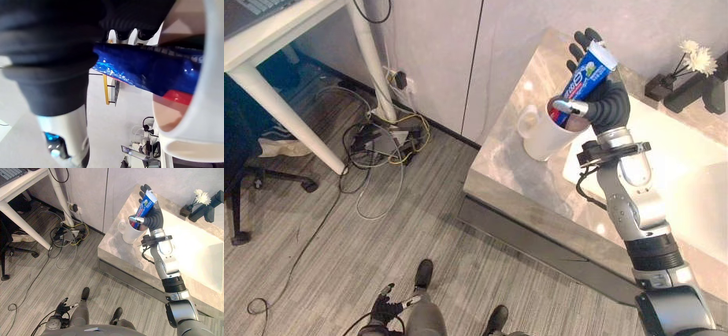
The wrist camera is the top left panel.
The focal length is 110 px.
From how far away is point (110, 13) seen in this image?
5.4cm

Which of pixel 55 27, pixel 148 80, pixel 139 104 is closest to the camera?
pixel 55 27

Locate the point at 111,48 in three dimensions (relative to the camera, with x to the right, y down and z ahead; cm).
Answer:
(0.2, -3.6, 9.7)

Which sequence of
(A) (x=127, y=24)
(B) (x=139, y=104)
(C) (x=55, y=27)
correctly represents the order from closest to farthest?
(C) (x=55, y=27) → (A) (x=127, y=24) → (B) (x=139, y=104)

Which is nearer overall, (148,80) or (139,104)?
(148,80)

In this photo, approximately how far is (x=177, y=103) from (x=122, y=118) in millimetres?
817

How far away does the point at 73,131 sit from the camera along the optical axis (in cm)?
7.2

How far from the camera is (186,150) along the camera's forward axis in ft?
0.313

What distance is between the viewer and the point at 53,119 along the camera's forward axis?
6.1 cm

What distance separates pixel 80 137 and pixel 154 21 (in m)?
0.091

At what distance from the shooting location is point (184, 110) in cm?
7.9

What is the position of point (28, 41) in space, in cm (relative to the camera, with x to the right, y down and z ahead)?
(-3.1, -1.8, 4.1)

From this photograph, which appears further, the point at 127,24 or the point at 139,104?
the point at 139,104

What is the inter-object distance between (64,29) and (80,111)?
47mm

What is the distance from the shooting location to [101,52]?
0.100 meters

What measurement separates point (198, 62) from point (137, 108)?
0.691 meters

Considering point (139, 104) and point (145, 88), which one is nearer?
point (145, 88)

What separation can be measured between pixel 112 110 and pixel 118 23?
0.780 m

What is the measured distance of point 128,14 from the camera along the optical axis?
0.188ft

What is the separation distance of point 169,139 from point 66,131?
0.267 ft

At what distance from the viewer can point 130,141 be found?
44.99 inches

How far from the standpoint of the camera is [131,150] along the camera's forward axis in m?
0.779

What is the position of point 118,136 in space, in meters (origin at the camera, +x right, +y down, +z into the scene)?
(0.096, 0.515, 1.117)
